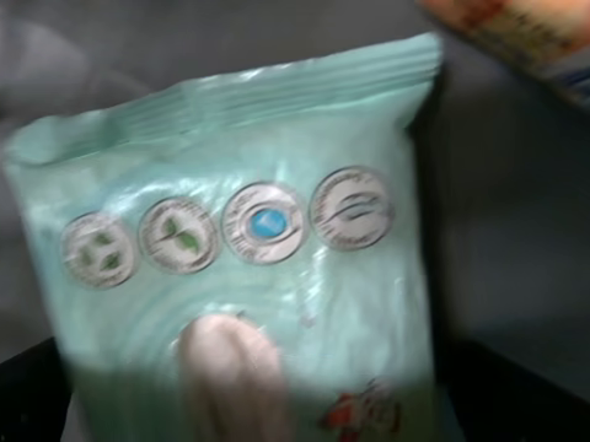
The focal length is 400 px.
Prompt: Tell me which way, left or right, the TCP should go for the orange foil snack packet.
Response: right

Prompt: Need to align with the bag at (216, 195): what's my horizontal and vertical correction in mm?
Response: left: 7; up: 45

